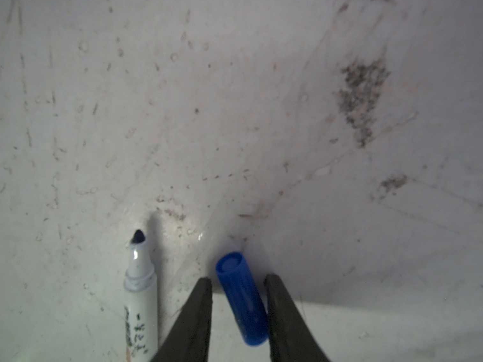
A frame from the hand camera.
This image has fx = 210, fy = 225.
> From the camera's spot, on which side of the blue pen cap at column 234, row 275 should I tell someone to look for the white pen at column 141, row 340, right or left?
left
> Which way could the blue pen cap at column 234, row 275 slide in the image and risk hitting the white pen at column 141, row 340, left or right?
left
